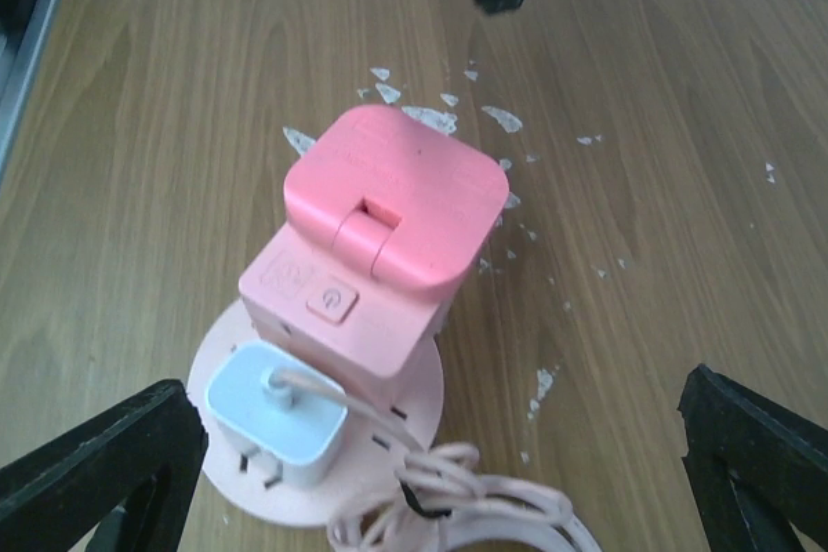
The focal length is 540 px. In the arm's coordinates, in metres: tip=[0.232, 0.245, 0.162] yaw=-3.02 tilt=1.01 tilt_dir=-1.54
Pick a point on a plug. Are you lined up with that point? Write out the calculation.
Plug: at (276, 424)
Going straight down, the gripper lands at: (392, 482)
Gap right in the picture ≈ -0.039 m
Gap up in the picture ≈ 0.012 m
Picture right, in the arm's axes = (cos(yaw), sin(yaw)) = (cos(-3.02), sin(-3.02)) = (-0.993, -0.121)
Picture up, in the arm's axes = (-sin(yaw), cos(yaw)) = (0.121, -0.993)
Move = gap right × picture right + gap up × picture up = -0.039 × (-0.993, -0.121) + 0.012 × (0.121, -0.993) = (0.040, -0.007) m
Target = tip + move = (0.232, 0.245) + (0.040, -0.007) = (0.272, 0.238) m
Length of the move = √(0.040² + (-0.007)²) = 0.041 m
Lined up (within 0.02 m)? 0.041 ≥ 0.02, so no
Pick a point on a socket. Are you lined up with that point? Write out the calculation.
Socket: at (389, 227)
Going straight down, the gripper lands at: (392, 482)
Gap right in the picture ≈ -0.008 m
Gap up in the picture ≈ 0.065 m
Picture right, in the arm's axes = (cos(yaw), sin(yaw)) = (cos(-3.02), sin(-3.02)) = (-0.993, -0.121)
Picture up, in the arm's axes = (-sin(yaw), cos(yaw)) = (0.121, -0.993)
Move = gap right × picture right + gap up × picture up = -0.008 × (-0.993, -0.121) + 0.065 × (0.121, -0.993) = (0.016, -0.064) m
Target = tip + move = (0.232, 0.245) + (0.016, -0.064) = (0.248, 0.181) m
Length of the move = √(0.016² + (-0.064)²) = 0.066 m
Lined up (within 0.02 m)? 0.066 ≥ 0.02, so no
